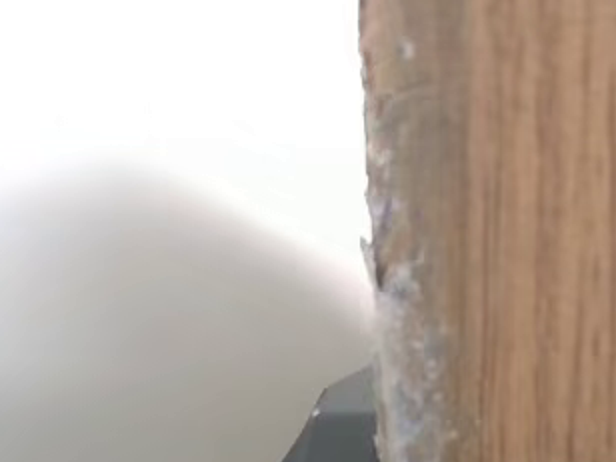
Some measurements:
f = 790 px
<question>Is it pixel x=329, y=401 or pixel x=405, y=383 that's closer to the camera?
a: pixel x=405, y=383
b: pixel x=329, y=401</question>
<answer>a</answer>
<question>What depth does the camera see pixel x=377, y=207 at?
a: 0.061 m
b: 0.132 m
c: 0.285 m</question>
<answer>a</answer>
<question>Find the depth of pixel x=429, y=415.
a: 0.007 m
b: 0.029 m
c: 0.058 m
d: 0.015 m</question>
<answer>c</answer>
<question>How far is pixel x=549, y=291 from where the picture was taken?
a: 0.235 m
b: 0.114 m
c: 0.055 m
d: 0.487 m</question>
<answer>c</answer>
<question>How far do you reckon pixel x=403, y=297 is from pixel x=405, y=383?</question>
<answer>0.007 m</answer>
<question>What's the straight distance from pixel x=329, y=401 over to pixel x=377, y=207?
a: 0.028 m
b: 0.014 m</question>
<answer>a</answer>
